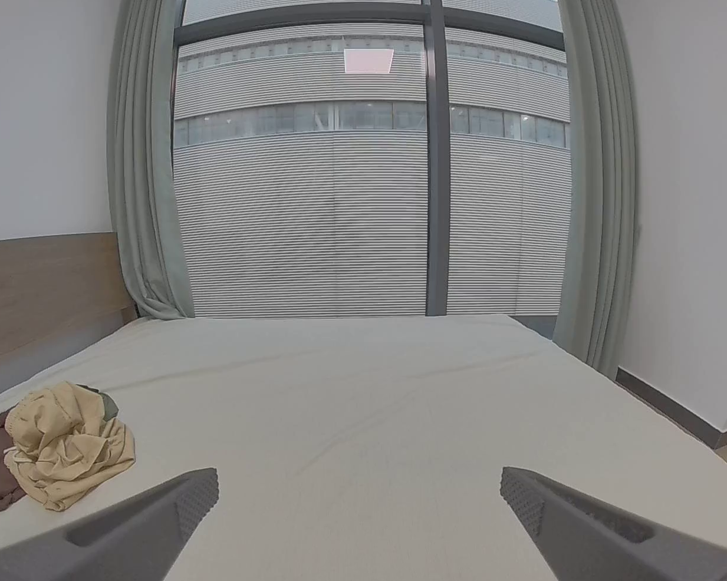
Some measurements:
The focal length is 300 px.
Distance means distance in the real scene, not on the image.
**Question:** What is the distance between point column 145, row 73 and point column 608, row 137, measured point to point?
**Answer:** 92.8in.

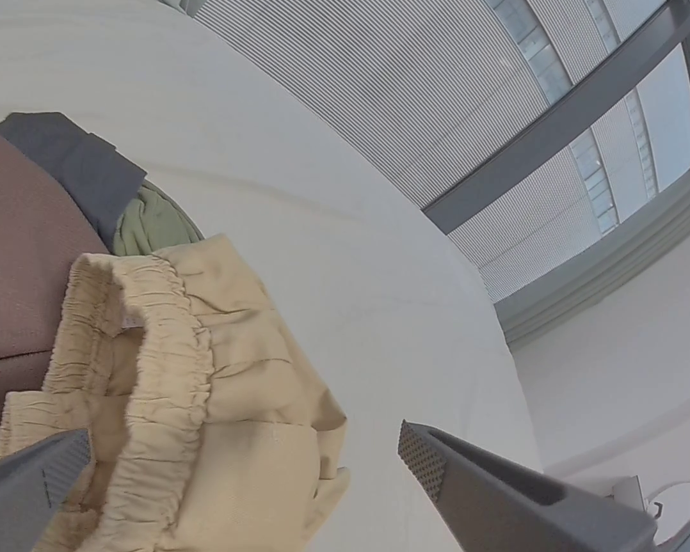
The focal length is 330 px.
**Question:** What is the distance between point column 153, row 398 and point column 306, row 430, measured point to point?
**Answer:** 2.7in.

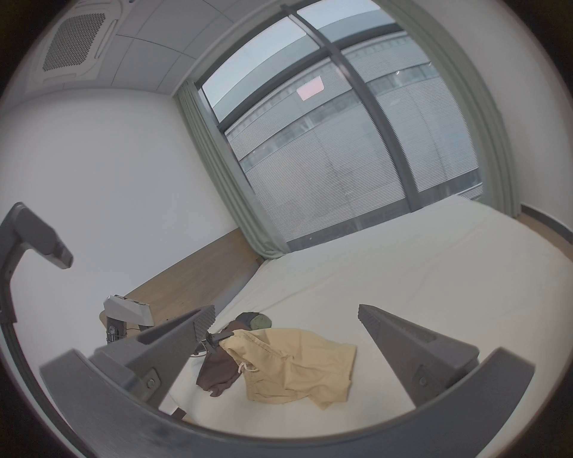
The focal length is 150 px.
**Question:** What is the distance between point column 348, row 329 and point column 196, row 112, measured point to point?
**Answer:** 90.4in.

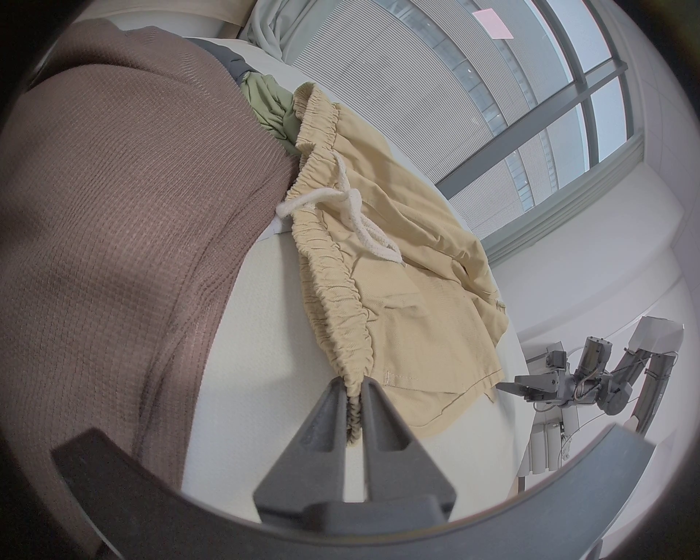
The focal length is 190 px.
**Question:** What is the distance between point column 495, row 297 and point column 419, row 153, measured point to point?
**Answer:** 48.3in.

